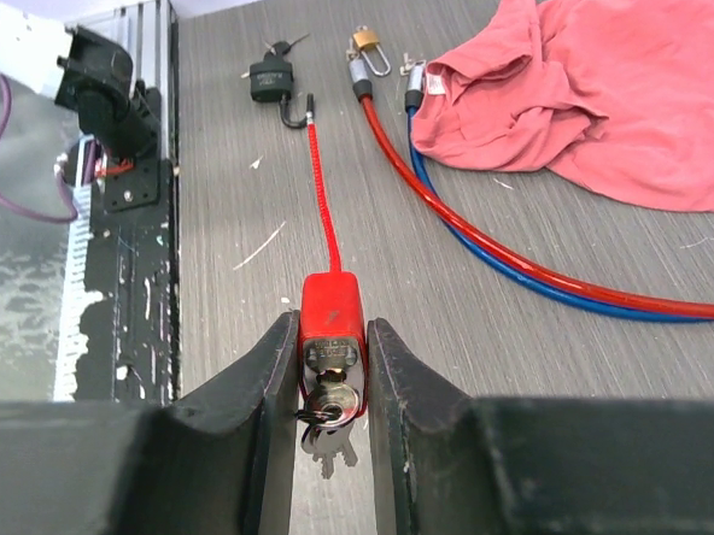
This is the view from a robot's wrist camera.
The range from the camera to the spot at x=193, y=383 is 0.47 meters.
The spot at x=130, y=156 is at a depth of 0.58 meters.
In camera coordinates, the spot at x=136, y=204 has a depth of 0.56 meters.
